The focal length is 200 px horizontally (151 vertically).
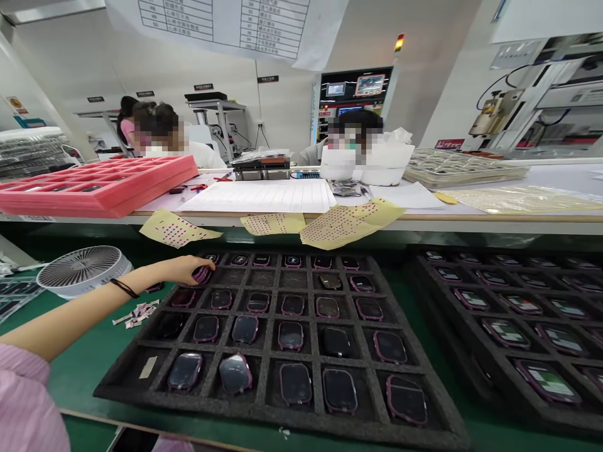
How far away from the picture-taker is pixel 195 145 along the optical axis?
1091mm

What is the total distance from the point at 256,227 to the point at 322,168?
1.001 ft

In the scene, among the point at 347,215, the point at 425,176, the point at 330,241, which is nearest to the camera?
the point at 347,215

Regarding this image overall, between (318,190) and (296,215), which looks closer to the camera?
(296,215)

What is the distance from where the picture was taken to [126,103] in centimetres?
159.9

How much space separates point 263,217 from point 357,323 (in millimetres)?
286

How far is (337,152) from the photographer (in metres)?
0.542

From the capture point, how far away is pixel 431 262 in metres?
0.497

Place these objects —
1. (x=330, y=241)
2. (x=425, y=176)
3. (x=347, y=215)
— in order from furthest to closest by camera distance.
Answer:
(x=425, y=176)
(x=330, y=241)
(x=347, y=215)

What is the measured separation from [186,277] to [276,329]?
0.205 metres

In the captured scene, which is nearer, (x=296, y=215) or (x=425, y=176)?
(x=296, y=215)

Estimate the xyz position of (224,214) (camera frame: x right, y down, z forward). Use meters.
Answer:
(-0.155, -0.031, 0.380)

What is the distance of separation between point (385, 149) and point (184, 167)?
50.9 centimetres

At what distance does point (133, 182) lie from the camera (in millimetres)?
359

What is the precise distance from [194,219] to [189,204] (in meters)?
0.045

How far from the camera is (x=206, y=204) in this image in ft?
1.268

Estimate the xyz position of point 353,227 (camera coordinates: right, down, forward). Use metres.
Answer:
(0.093, 0.004, 0.399)

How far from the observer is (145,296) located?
42.8 cm

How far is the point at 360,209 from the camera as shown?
14.32 inches

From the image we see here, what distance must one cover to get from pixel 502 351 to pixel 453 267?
0.682 ft

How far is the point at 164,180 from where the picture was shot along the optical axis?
449 millimetres

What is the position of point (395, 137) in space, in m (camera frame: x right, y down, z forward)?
(0.176, -0.224, 0.422)

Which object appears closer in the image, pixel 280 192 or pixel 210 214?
pixel 210 214
